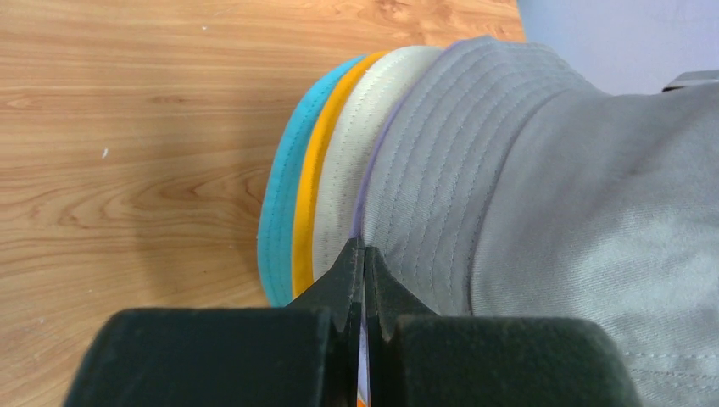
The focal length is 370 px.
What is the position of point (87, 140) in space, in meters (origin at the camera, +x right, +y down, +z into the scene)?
(-0.175, -0.042, 0.227)

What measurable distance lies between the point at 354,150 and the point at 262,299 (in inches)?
6.98

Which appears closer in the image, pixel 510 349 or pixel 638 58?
pixel 510 349

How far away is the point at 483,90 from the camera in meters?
0.153

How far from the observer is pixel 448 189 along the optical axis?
0.459 feet

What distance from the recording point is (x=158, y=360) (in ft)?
0.102

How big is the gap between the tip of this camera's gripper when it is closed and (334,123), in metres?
0.058

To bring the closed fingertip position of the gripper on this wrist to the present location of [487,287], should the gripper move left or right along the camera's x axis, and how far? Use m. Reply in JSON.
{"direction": "right", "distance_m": 0.042}

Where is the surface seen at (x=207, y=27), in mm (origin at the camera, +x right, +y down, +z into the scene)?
(-126, -142, 288)

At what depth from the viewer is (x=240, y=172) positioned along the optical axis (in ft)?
0.944

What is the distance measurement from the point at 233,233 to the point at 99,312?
95 mm

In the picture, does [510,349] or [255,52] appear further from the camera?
[255,52]

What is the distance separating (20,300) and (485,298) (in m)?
0.242

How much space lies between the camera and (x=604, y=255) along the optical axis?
0.108 meters

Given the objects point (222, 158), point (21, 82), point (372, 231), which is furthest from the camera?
point (222, 158)

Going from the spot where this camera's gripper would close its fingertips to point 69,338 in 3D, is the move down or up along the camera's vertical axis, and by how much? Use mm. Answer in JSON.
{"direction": "down", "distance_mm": 57}

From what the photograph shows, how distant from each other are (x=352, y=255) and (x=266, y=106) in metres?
0.227

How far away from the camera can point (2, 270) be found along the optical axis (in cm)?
19.5

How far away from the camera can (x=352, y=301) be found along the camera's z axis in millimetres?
86

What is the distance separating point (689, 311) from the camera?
10.2 centimetres

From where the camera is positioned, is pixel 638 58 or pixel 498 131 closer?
pixel 498 131

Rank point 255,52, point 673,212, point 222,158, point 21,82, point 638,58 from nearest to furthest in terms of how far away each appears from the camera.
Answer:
point 673,212
point 21,82
point 222,158
point 255,52
point 638,58

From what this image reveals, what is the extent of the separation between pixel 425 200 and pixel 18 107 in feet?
0.788

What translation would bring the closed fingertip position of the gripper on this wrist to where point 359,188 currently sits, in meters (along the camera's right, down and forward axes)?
(-0.002, -0.026, 0.001)

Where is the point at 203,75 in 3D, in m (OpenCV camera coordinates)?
(-0.125, -0.101, 0.281)

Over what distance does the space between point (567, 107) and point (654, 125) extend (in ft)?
0.097

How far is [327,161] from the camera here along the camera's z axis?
0.505ft
